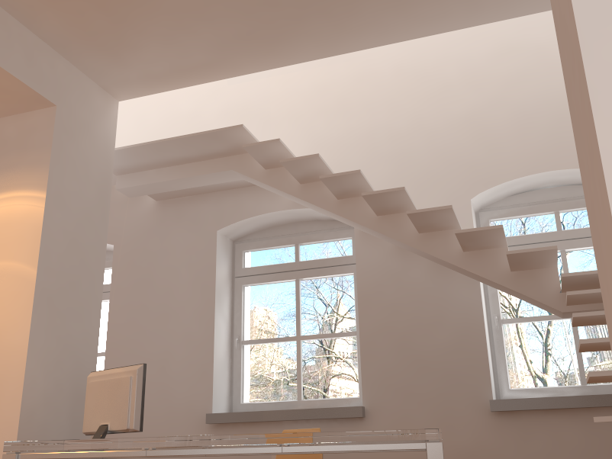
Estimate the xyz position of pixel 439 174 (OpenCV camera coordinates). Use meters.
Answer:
(1.12, -0.47, 5.67)

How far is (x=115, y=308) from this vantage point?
6348 millimetres

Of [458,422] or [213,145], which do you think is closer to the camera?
[458,422]

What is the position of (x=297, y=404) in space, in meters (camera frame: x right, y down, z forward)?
(-0.07, 1.50, 5.83)

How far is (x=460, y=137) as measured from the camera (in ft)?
18.7

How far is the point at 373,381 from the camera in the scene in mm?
5342

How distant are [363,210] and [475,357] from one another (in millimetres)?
1396

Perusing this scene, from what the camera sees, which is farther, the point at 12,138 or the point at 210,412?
the point at 210,412

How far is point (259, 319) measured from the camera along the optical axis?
8.13 m

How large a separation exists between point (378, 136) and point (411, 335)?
1781mm

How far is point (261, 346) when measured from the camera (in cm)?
801

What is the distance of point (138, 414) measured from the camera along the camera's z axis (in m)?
3.82

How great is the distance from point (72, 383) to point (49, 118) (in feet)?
5.99

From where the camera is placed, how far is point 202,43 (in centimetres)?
473

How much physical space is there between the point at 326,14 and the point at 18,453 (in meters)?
3.19

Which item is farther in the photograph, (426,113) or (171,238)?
(171,238)

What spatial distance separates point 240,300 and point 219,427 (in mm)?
1187

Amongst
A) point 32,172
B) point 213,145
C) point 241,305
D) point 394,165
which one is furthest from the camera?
point 241,305

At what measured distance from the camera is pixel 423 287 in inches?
214

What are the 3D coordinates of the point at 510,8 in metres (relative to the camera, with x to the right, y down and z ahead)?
(1.35, -1.46, 4.42)

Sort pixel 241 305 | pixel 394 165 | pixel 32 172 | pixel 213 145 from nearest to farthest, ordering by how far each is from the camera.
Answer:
1. pixel 32 172
2. pixel 213 145
3. pixel 394 165
4. pixel 241 305

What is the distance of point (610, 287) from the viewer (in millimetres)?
1523

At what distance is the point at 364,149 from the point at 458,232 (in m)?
1.87
